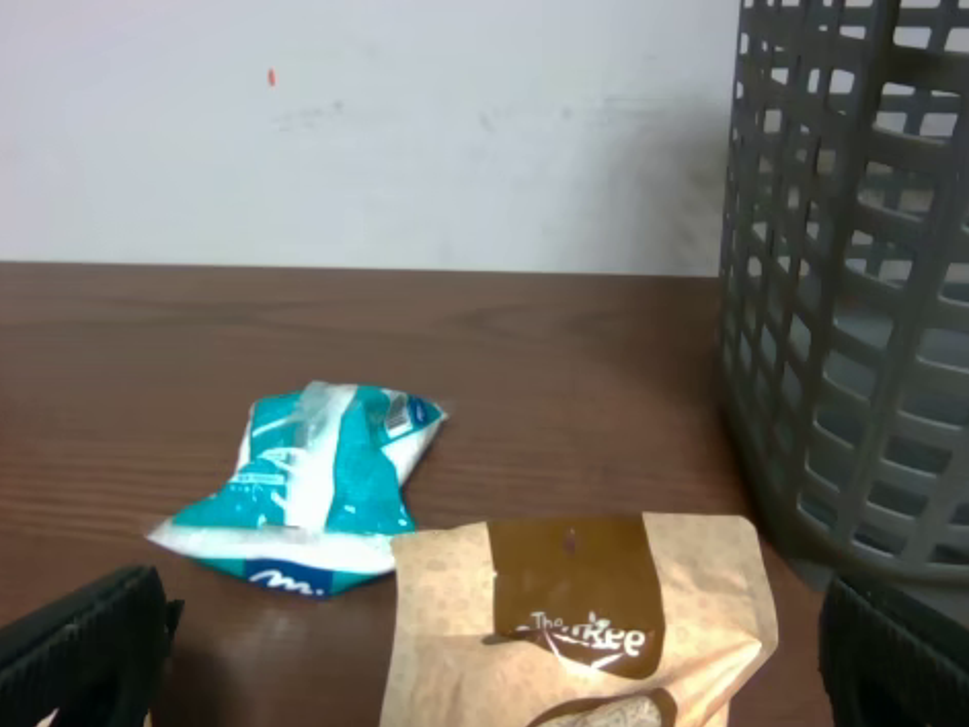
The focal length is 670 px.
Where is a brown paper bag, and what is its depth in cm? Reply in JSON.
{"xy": [579, 615], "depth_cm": 26.4}
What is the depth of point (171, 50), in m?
0.55
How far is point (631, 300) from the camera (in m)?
0.57
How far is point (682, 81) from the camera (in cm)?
53.1
